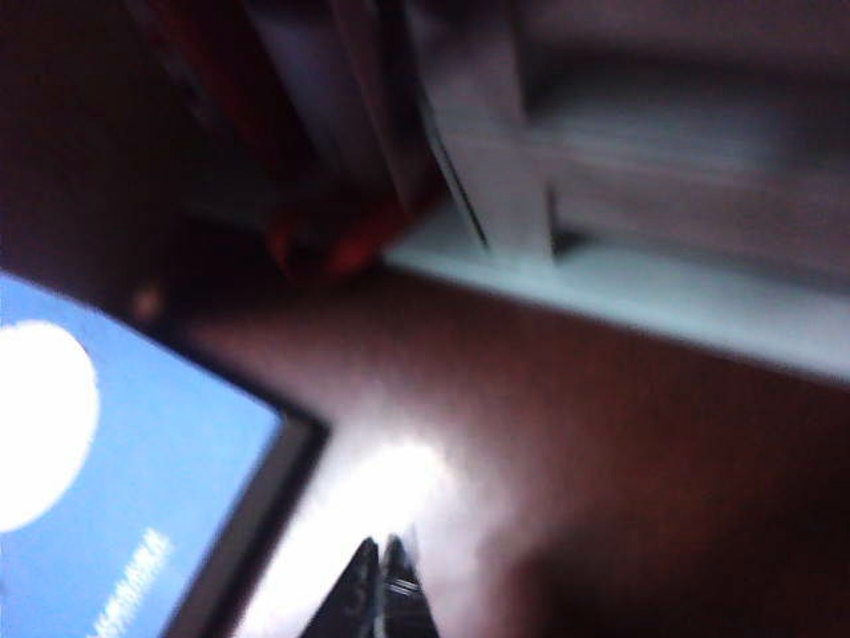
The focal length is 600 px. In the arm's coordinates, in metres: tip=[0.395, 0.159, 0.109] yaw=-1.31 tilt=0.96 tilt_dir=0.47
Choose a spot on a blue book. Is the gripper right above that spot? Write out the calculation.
Blue book: pixel (149, 472)
Where the gripper would land: (465, 555)
Error right in the picture ≈ -0.081 m
Error up in the picture ≈ 0.019 m
Picture right, in the arm's axes = (cos(yaw), sin(yaw)) = (cos(-1.31), sin(-1.31)) = (0.258, -0.966)
Picture up, in the arm's axes = (-sin(yaw), cos(yaw)) = (0.966, 0.258)
Move = error right × picture right + error up × picture up = -0.081 × (0.258, -0.966) + 0.019 × (0.966, 0.258) = (-0.003, 0.083) m
Target = tip + move = (0.395, 0.159) + (-0.003, 0.083) = (0.392, 0.242) m
Distance to move = √((-0.003)² + 0.083²) = 0.083 m
Lined up (within 0.02 m)? 0.083 ≥ 0.02, so no
